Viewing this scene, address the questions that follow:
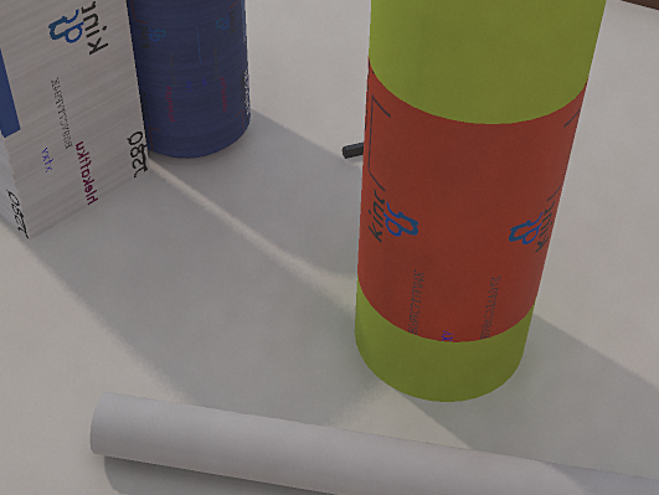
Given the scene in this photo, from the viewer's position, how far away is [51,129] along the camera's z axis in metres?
0.472

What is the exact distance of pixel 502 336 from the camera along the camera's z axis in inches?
16.30

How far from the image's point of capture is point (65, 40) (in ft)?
1.478

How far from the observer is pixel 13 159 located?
0.464 meters

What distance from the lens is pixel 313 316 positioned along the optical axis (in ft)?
1.537

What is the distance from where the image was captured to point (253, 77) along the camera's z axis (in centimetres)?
59.6

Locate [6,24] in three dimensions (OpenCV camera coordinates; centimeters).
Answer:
(-13.4, -9.3, 42.3)

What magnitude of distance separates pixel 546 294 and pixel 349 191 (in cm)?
11.4

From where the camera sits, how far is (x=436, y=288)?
388mm

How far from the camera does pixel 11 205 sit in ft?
1.613

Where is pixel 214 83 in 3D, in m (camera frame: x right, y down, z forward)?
(-0.058, -0.082, 0.509)

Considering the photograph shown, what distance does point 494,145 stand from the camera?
0.336 m

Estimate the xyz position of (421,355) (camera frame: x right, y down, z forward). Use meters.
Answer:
(0.037, 0.044, 0.418)
